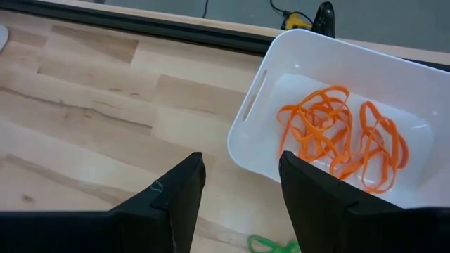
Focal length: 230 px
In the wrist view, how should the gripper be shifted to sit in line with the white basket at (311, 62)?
3.3 inches right and 1.3 inches up.
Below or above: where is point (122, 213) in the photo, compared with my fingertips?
Below.
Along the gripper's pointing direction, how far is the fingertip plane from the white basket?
6.3 inches.
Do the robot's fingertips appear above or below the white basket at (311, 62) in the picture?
Below.
